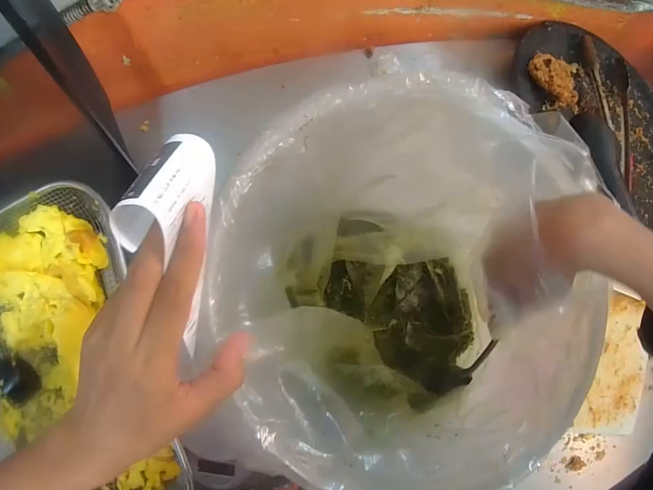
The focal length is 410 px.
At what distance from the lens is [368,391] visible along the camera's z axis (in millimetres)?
330

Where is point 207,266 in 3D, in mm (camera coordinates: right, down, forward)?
(-62, 11, 206)

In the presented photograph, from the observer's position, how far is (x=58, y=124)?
0.446m

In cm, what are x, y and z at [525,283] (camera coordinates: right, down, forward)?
(11.9, 1.9, 22.0)

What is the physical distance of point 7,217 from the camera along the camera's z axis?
336 millimetres

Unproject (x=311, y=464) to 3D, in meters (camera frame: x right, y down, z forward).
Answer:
(-0.005, 0.117, 0.196)

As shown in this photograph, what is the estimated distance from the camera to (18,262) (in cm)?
35.3

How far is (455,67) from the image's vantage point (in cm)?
51.3

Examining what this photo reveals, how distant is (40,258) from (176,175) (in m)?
0.327

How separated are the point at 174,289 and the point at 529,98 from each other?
50.8 cm

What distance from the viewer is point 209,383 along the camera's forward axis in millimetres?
181

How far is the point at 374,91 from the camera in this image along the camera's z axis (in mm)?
237

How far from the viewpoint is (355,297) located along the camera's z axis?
16.85 inches

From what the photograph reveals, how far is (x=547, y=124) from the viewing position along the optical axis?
260 millimetres

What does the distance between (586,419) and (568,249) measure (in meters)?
0.403
